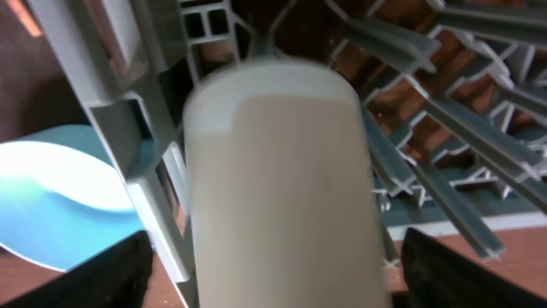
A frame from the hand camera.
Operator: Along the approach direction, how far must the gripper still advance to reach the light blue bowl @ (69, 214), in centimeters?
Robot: 11.5cm along the approach axis.
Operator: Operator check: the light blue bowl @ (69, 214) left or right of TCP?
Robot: Pretty sure it's left.
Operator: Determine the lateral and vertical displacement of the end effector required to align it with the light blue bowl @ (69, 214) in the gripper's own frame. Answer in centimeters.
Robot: Shift 16.9cm to the left and 7.1cm down.
